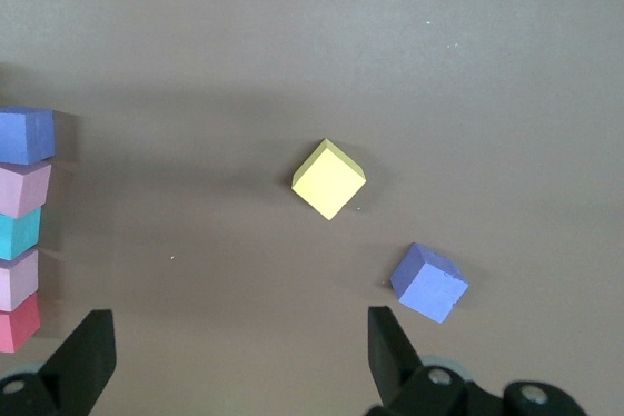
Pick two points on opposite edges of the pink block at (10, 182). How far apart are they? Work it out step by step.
Actual size ≈ 6.6 cm
Opposite edges: (10, 216), (11, 164)
Size in pixels = √((11 − 10)² + (216 − 164)²) = 52 px
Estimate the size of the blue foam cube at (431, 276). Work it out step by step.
Actual size ≈ 7.8 cm
Opposite edges: (411, 308), (445, 257)
Size in pixels = √((445 − 411)² + (308 − 257)²) = 61 px
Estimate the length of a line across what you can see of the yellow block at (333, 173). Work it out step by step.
Actual size ≈ 6.8 cm
Opposite edges: (308, 202), (348, 157)
Size in pixels = √((348 − 308)² + (202 − 157)²) = 60 px
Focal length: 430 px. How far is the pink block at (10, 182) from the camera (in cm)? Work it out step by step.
Depth = focal length × actual size ÷ size in pixels = 430 × 6.6 ÷ 52 = 54.6 cm
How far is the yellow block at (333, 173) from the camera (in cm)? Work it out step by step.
Depth = focal length × actual size ÷ size in pixels = 430 × 6.8 ÷ 60 = 48.7 cm
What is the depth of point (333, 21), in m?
0.500
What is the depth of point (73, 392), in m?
0.118
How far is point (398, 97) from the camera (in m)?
0.511
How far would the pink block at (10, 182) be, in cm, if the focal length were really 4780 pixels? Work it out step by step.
Depth = focal length × actual size ÷ size in pixels = 4780 × 6.6 ÷ 52 = 606.7 cm
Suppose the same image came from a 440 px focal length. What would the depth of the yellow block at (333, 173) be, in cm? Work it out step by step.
Depth = focal length × actual size ÷ size in pixels = 440 × 6.8 ÷ 60 = 49.9 cm
